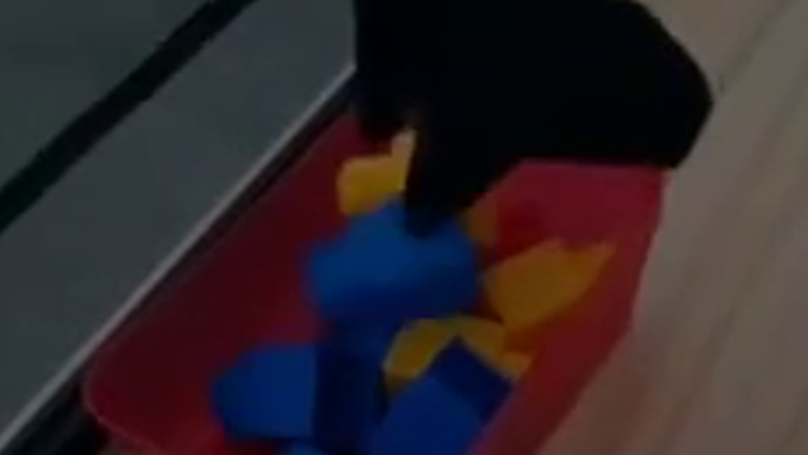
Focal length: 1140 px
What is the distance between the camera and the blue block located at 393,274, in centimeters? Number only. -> 38.6
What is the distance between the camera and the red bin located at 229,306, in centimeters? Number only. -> 40.6
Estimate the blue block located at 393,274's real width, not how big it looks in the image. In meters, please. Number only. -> 0.041
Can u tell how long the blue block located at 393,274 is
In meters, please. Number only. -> 0.058
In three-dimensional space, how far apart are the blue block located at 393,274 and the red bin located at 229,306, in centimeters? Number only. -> 6.4
